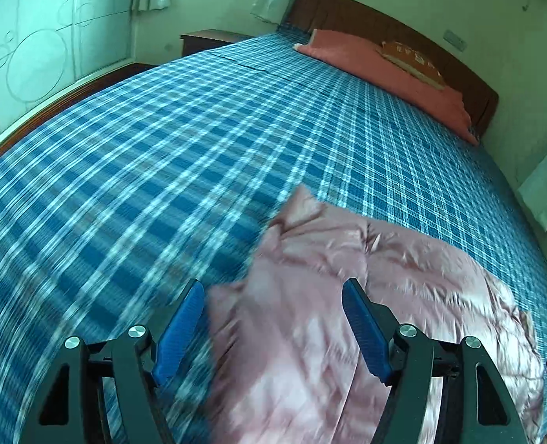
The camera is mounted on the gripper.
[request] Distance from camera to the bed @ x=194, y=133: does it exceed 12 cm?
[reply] yes
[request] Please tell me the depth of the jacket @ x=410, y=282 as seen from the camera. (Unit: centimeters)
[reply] 19.0
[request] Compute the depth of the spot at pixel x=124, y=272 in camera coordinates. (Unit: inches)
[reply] 6.2
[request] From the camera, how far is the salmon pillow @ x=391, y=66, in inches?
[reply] 32.9
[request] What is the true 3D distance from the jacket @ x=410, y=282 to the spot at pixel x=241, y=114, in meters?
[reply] 0.329
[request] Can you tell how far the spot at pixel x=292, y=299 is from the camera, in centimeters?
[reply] 14.6
